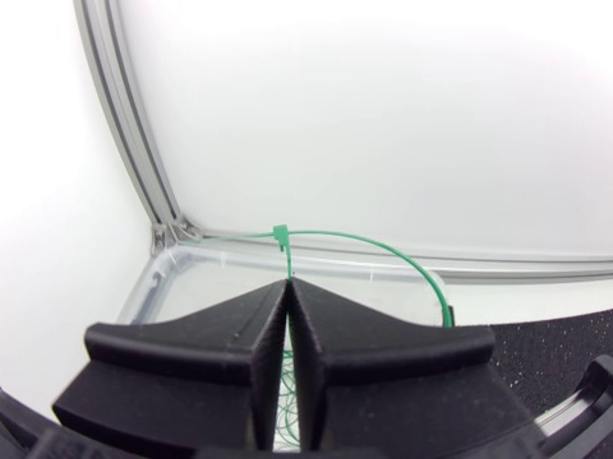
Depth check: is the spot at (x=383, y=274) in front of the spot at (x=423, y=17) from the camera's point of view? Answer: No.
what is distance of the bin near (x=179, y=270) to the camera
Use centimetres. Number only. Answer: 46.0
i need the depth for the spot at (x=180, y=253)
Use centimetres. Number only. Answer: 46.0
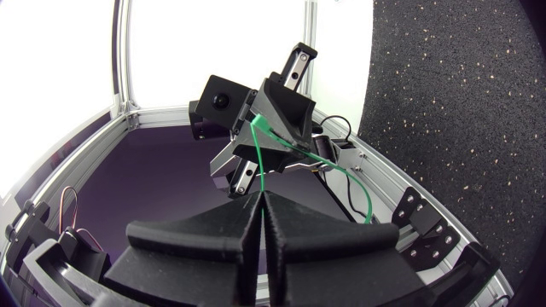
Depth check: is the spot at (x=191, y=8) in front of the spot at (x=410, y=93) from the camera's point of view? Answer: No.
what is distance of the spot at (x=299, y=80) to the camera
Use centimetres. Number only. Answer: 16.9
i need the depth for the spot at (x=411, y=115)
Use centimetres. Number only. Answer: 30.2
